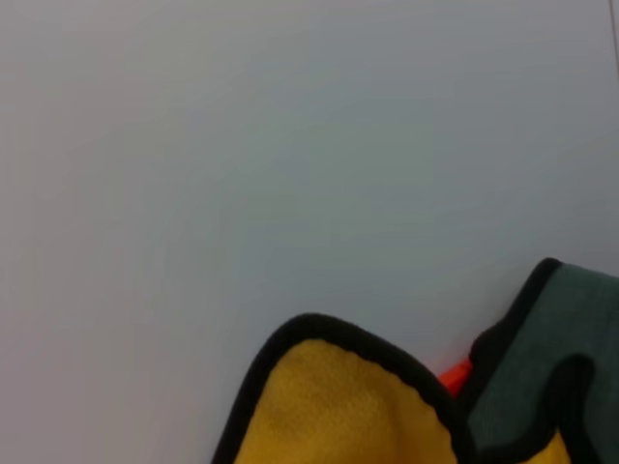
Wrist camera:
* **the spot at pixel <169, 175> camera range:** 0.261 m
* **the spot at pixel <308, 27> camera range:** 0.284 m
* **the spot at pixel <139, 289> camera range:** 0.252 m
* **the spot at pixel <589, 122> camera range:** 0.315 m
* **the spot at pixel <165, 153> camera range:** 0.261 m
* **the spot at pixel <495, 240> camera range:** 0.294 m
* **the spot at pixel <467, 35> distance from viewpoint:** 0.304 m
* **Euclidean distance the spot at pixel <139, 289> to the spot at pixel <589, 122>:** 0.244 m
